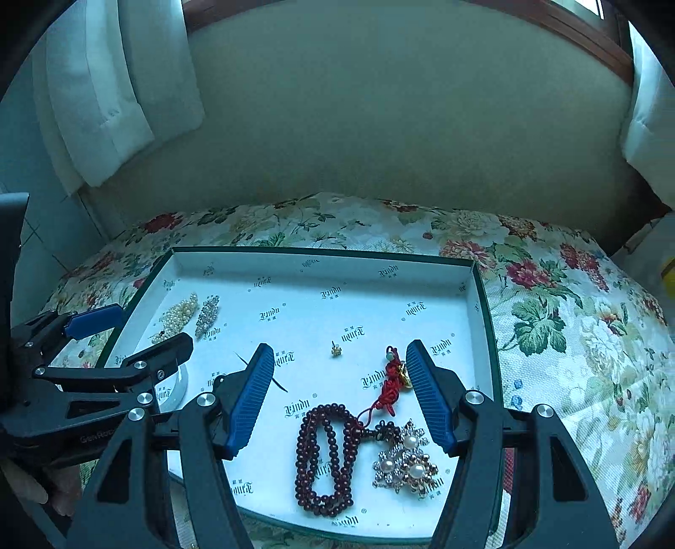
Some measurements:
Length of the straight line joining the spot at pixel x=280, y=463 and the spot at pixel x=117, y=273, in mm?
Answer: About 410 mm, straight-line.
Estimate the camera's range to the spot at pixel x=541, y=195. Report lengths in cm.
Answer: Estimated at 35.9 cm.
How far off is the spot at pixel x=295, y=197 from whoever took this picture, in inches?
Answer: Estimated at 17.1 in.
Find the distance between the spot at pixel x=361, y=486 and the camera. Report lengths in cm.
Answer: Estimated at 12.7 cm.
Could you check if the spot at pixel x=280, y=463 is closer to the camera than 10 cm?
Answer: No
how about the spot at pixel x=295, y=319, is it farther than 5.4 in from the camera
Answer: Yes
